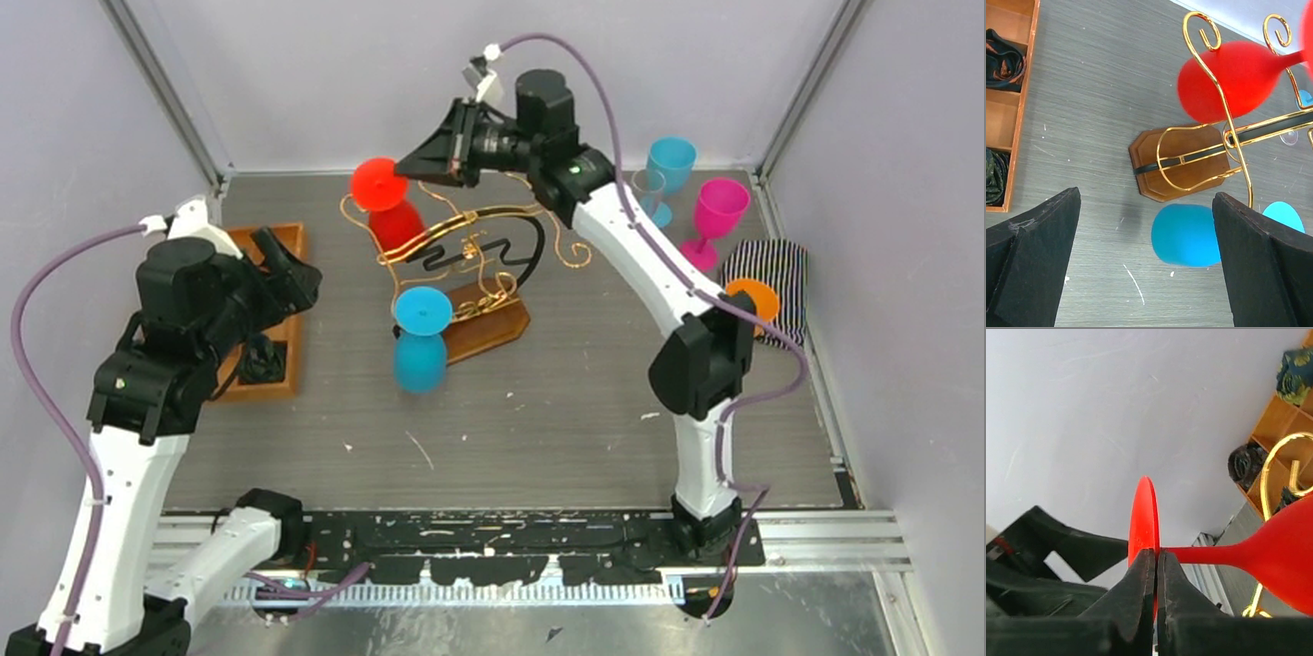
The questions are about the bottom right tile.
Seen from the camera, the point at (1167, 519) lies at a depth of 0.808 m.
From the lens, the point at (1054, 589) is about 0.294 m away.
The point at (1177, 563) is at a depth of 0.121 m.
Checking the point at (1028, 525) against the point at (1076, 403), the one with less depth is the point at (1028, 525).
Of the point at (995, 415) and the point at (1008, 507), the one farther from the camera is the point at (1008, 507).
